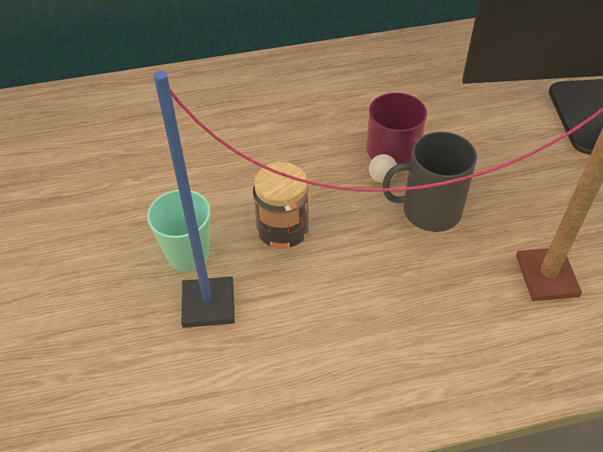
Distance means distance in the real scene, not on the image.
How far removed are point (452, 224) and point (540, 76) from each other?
0.279 metres

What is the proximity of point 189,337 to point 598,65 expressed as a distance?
727mm

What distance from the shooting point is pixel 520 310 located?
91.0 cm

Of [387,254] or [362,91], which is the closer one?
[387,254]

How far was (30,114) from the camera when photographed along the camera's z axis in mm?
1161

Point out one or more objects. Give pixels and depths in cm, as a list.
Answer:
- jar (281, 206): 90.5 cm
- mug (440, 200): 94.1 cm
- cup (174, 224): 96.0 cm

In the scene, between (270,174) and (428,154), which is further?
(428,154)

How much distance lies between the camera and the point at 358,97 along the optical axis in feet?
3.868

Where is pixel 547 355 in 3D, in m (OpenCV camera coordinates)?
(0.308, 0.162, 0.869)

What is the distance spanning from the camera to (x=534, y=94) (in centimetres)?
117.9

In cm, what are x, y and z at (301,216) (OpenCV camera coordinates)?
(0.1, -1.3, 93.6)

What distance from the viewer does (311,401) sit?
834 mm

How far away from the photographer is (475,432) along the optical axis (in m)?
0.808

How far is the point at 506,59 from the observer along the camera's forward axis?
102.9 centimetres

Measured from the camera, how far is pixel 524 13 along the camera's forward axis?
96.9 cm

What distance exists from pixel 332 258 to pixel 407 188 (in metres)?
0.225

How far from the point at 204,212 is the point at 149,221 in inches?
3.00

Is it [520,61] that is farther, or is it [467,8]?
[467,8]
